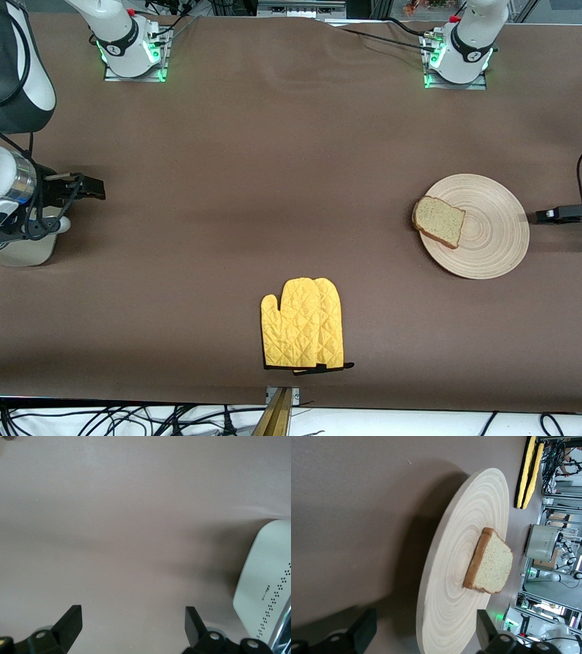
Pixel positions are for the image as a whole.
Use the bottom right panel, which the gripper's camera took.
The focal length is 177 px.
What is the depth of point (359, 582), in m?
0.136
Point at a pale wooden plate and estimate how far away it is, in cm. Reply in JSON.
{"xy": [464, 572], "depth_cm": 29.5}
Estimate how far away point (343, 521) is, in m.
0.114
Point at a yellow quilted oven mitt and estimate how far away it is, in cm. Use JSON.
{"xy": [529, 472], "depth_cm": 58.9}
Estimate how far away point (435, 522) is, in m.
0.211
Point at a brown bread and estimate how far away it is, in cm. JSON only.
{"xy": [491, 565], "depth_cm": 33.9}
